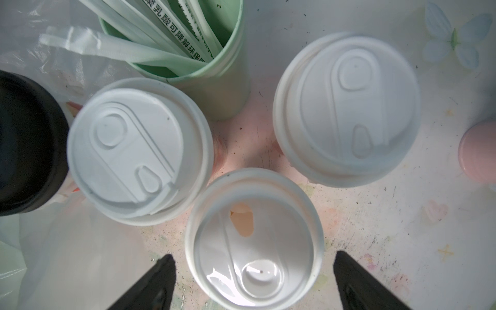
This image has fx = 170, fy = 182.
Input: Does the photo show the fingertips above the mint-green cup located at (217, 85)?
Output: No.
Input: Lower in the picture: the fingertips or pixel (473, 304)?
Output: Pixel (473, 304) is lower in the picture.
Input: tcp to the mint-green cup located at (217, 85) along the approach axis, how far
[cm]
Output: 10.1 centimetres more.
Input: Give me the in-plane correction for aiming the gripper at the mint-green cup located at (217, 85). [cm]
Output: 3.0 centimetres to the left and 7.5 centimetres up to line up with the mint-green cup located at (217, 85).
